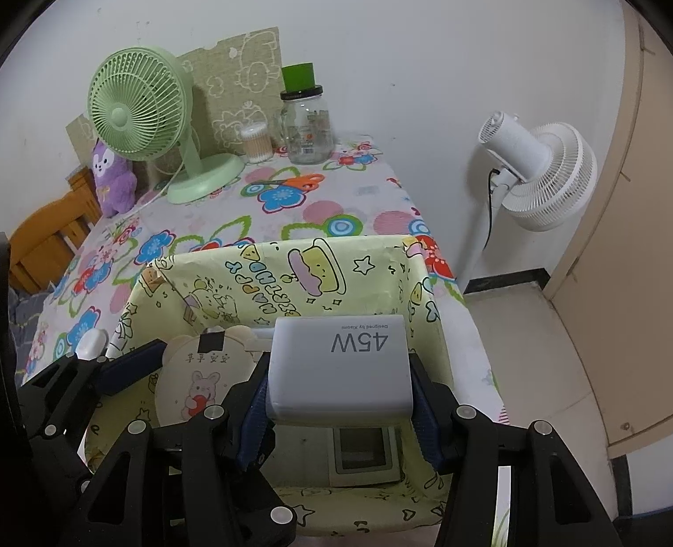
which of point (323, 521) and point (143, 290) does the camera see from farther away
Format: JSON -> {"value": "point (143, 290)"}
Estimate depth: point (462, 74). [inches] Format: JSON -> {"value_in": 17.7}
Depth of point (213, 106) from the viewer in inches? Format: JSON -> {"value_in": 18.3}
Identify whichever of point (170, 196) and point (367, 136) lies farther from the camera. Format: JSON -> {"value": "point (367, 136)"}
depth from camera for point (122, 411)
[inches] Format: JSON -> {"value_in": 4.5}
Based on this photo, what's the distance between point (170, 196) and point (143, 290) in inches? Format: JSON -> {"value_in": 15.3}
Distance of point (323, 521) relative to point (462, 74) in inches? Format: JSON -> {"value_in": 28.7}
